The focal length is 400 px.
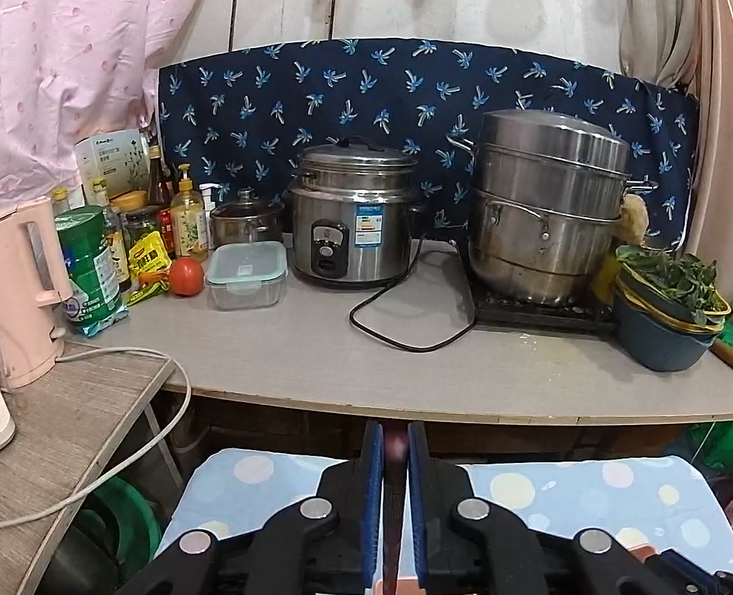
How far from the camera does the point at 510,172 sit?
1.913ft

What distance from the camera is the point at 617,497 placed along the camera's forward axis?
0.361 m

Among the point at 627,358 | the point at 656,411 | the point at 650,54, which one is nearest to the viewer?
the point at 656,411

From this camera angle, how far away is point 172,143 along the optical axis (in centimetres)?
95.3

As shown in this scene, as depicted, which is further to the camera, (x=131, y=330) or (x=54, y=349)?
(x=131, y=330)

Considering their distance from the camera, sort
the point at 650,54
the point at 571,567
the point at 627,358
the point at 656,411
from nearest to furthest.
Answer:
1. the point at 571,567
2. the point at 656,411
3. the point at 627,358
4. the point at 650,54

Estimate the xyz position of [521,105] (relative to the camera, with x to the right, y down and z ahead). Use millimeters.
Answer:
(359, -468, 813)

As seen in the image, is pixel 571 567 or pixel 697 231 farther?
pixel 697 231

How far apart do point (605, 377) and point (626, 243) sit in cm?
32.7

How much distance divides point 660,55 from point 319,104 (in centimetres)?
92.7

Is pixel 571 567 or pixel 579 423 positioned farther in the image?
pixel 579 423

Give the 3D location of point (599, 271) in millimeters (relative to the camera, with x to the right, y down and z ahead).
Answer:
(440, -57, 656)

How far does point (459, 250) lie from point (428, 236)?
10.6 centimetres

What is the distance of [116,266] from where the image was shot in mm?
714

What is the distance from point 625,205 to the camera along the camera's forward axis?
670 millimetres

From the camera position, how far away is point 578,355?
59.0 centimetres

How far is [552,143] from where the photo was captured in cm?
52.5

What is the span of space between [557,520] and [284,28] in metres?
1.200

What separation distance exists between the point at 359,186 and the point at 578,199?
37.2 centimetres

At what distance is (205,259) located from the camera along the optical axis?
0.873m

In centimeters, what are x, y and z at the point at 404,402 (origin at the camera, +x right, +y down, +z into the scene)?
(4.7, 13.3, 48.5)

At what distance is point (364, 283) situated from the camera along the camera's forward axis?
75.3 cm

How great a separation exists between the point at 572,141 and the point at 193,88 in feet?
3.003
